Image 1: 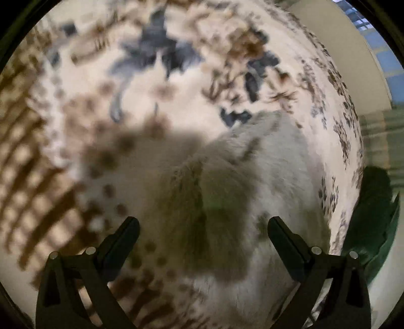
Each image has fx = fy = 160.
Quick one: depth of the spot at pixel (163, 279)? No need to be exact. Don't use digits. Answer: eleven centimetres
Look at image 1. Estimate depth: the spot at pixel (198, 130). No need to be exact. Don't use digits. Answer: thirteen centimetres
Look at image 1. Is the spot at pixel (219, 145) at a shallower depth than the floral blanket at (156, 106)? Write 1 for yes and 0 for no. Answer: 0
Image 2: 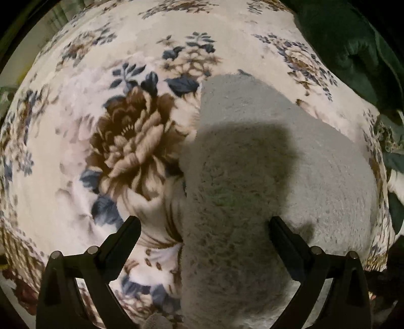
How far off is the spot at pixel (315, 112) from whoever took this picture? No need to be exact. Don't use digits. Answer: twenty-one centimetres
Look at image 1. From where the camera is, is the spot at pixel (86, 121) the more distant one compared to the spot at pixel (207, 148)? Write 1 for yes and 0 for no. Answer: 0
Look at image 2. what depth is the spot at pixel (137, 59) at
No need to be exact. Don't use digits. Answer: twenty centimetres
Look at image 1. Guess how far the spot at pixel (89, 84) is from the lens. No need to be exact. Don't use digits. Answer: nine centimetres
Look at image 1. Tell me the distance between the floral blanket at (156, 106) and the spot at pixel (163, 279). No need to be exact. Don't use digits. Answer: fifteen centimetres
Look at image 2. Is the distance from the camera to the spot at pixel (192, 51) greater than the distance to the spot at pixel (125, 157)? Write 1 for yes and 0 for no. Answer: 1
